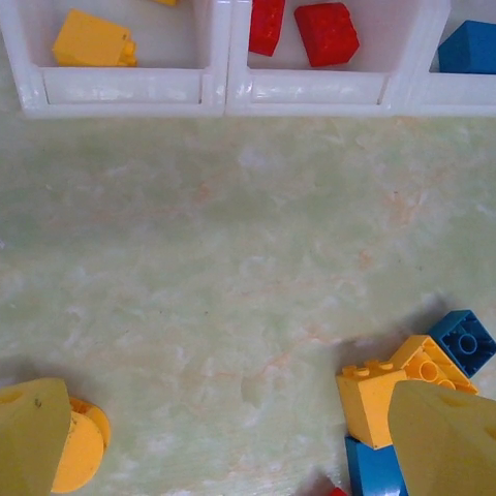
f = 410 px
- To tow the yellow brick located at (374, 398) over to the blue brick located at (474, 49), which way should the robot drag it, right or left? Format: JSON
- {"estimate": "right"}
- Counting the blue brick located at (474, 49) and the yellow brick located at (374, 398), how many lie further left in the image than the yellow brick located at (374, 398): none or one? Format: JSON
- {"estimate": "none"}
